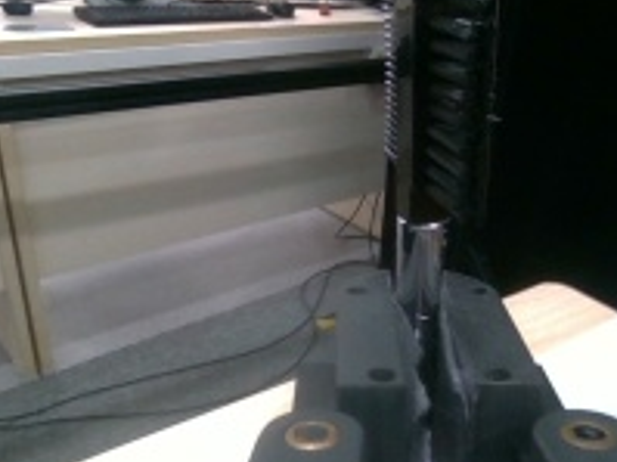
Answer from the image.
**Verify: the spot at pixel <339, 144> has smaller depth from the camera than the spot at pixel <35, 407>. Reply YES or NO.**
NO

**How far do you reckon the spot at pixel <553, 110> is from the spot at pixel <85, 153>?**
Somewhere around 0.96 m.

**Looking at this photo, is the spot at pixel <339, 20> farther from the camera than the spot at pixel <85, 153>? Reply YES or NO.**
YES

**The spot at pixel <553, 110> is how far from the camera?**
1.36 m from the camera.

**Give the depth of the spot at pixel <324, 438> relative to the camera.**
Approximately 0.07 m.

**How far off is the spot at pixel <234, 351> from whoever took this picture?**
1.70 m or so.

